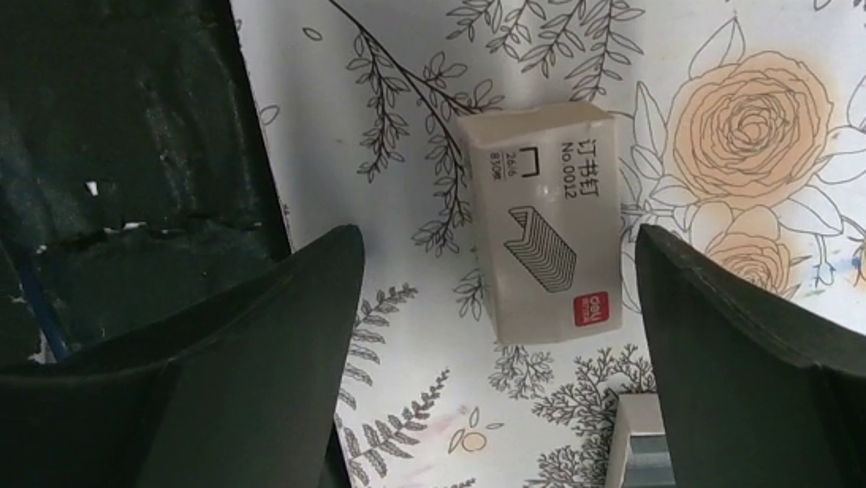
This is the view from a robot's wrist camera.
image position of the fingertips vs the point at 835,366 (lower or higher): higher
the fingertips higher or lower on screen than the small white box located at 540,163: lower
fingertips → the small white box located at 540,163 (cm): 2.7
